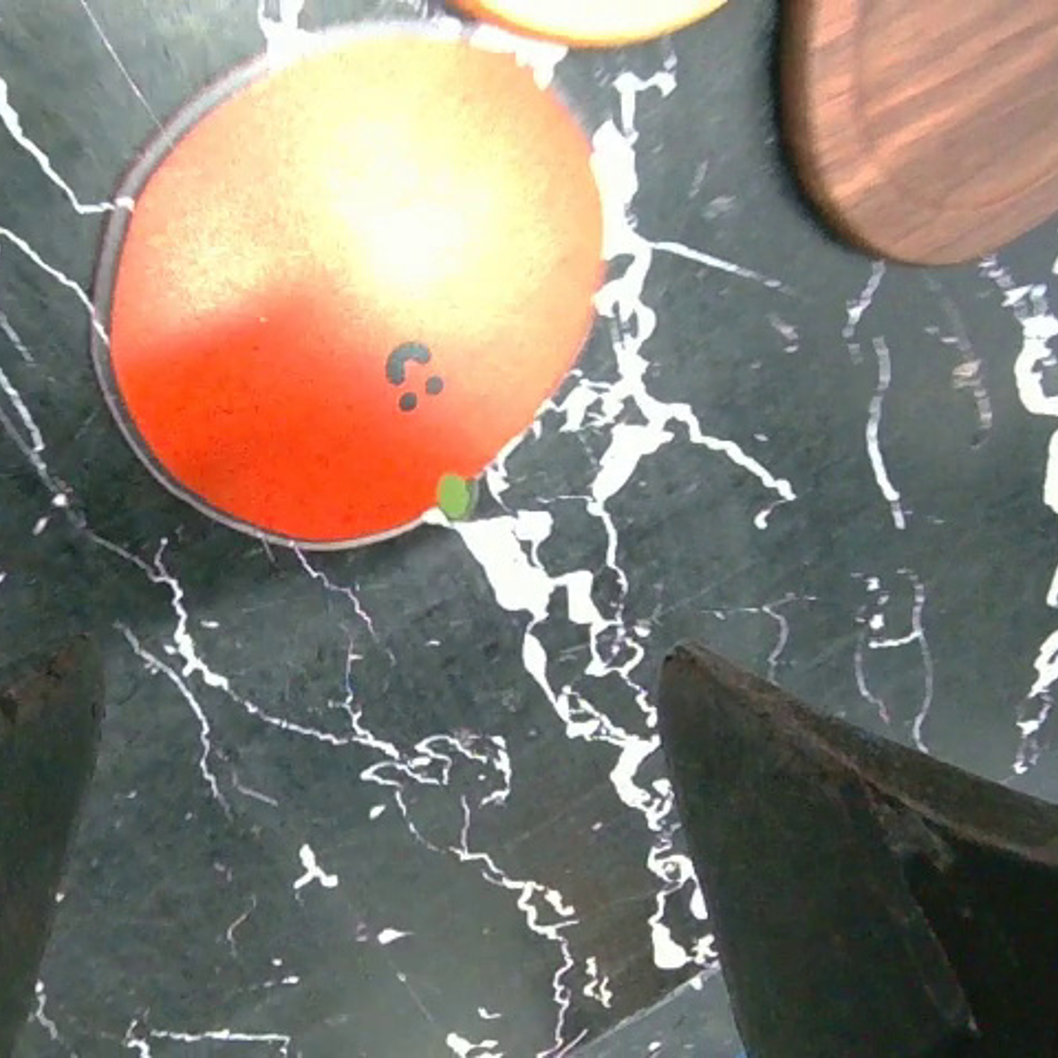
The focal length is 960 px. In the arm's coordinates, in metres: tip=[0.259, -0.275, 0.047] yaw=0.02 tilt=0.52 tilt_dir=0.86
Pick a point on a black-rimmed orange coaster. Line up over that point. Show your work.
Black-rimmed orange coaster: at (353, 254)
Spot straight below the gripper: (319, 559)
Offset right in the picture ~ 0.007 m
Offset up in the picture ~ 0.055 m
Picture right, in the arm's axes = (cos(yaw), sin(yaw)) = (cos(0.02), sin(0.02)) = (1.000, 0.020)
Picture up, in the arm's axes = (-sin(yaw), cos(yaw)) = (-0.020, 1.000)
Move = offset right * picture right + offset up * picture up = 0.007 * (1.000, 0.020) + 0.055 * (-0.020, 1.000) = (0.006, 0.055) m
Goal = tip + move = (0.259, -0.275) + (0.006, 0.055) = (0.265, -0.220) m
Length of the move = sqrt(0.006**2 + 0.055**2) = 0.055 m
Lined up before moving (within 0.02 m)? 0.055 >= 0.02, so no
